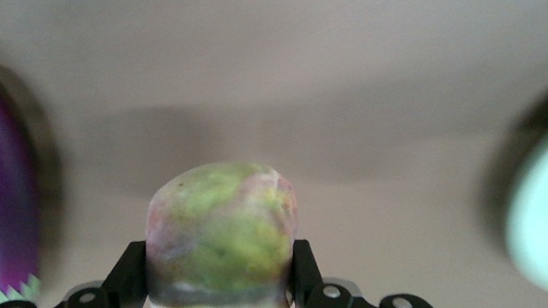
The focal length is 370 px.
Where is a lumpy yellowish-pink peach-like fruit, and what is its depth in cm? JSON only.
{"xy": [221, 250], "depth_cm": 13.3}
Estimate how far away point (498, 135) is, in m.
0.254
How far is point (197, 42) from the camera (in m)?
0.228
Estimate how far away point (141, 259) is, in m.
0.144
